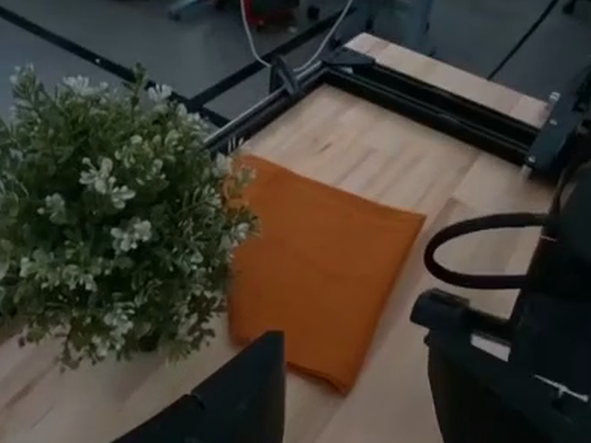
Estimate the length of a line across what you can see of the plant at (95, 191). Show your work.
Actual span ~ 16.6 cm
Edges: (86, 78), (110, 356)
Span in pixels = sqrt((110 - 86)**2 + (356 - 78)**2) = 279 px
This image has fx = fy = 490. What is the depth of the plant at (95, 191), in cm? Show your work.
Depth = focal length * actual span / span in pixels = 490 * 16.6 / 279 = 29.2 cm
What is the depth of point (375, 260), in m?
0.495
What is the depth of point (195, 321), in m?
0.306
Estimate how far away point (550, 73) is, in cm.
274.1
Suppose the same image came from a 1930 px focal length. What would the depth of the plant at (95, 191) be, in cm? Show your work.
Depth = focal length * actual span / span in pixels = 1930 * 16.6 / 279 = 114.8 cm
